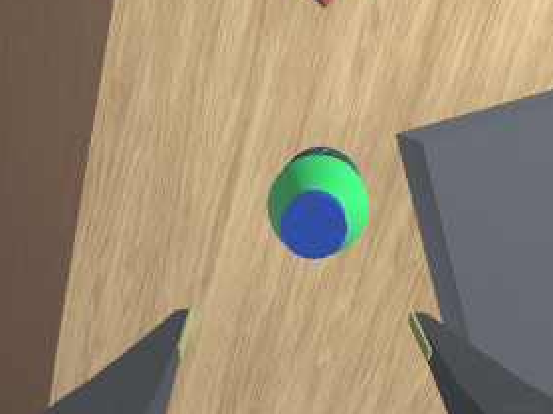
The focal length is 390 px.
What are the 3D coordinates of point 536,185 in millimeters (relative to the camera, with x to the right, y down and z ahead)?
(133, -11, 200)

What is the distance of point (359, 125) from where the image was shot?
0.287 metres

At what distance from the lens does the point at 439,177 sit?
20.6 centimetres

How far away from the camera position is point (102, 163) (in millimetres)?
322

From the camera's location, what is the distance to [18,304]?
1.271 metres

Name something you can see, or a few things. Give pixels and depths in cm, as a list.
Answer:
- bottle [318,212]: 17.6 cm

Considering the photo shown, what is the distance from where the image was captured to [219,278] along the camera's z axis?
1.085ft

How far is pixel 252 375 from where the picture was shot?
34.7 centimetres

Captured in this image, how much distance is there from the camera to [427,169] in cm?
20.6

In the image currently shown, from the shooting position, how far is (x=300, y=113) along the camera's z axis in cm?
29.1
